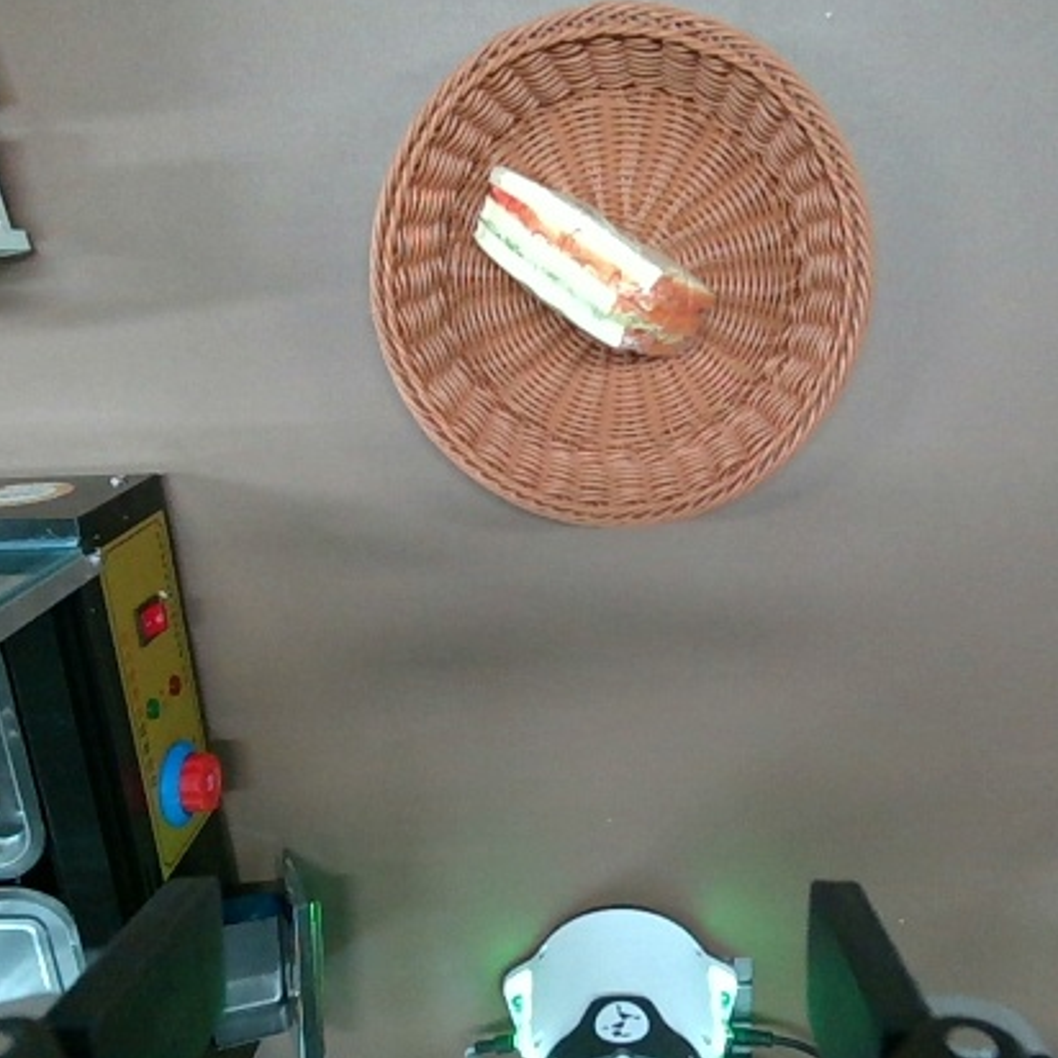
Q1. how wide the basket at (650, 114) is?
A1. ~28.9 centimetres.

